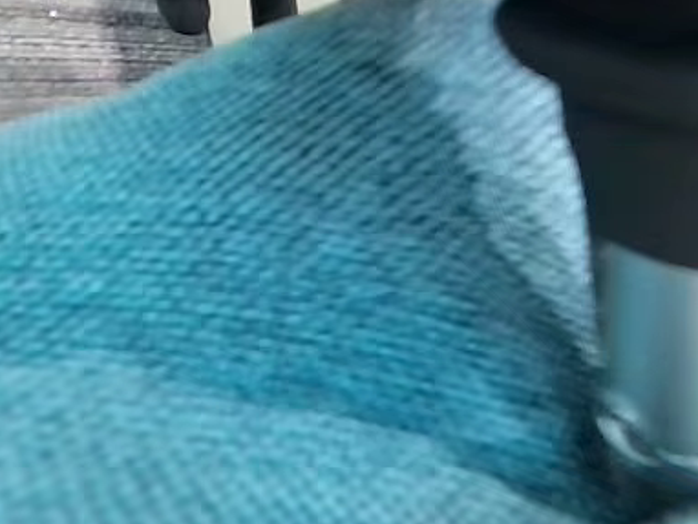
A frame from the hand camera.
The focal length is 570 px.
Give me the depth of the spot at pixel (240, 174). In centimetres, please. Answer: 9.3
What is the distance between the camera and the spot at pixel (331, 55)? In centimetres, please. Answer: 10.5
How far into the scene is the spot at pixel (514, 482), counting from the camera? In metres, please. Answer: 0.083
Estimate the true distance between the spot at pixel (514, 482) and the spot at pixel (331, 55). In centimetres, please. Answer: 7.7
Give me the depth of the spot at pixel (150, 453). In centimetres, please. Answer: 7.6
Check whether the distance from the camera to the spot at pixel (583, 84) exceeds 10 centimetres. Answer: no
